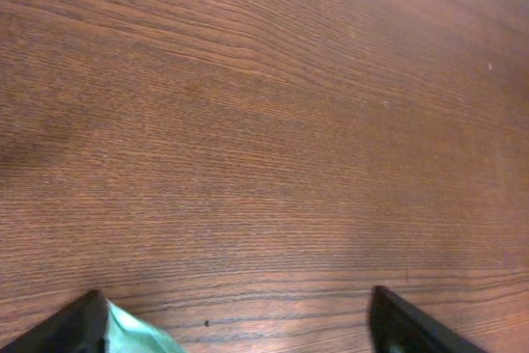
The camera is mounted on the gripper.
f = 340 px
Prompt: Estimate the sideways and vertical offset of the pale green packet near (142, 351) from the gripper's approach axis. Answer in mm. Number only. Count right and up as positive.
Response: [-41, -54]

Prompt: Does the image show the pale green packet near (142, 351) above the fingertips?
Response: no

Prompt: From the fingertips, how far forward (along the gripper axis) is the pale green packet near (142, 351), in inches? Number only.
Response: 1.1

